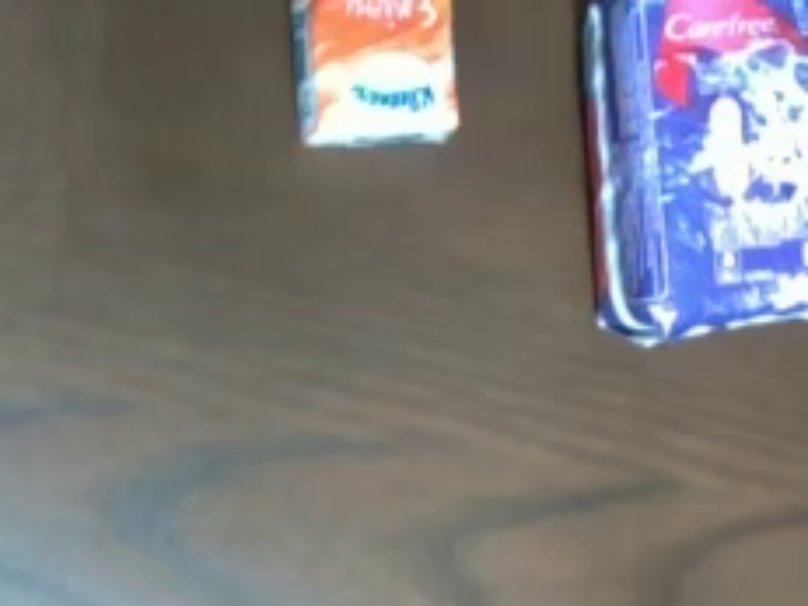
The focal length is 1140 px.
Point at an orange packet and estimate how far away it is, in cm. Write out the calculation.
Location: (376, 47)
Edges: (295, 35), (448, 27)
Apparent size = sqrt((448 - 295)^2 + (35 - 27)^2) = 153 px
Actual size ≈ 5.3 cm
Depth = focal length * actual size / apparent size = 1140 * 5.3 / 153 = 39.5 cm
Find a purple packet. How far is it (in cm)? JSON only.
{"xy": [764, 148], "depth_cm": 39.9}
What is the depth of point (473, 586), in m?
0.44
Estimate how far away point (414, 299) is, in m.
0.43
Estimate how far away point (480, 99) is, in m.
0.43
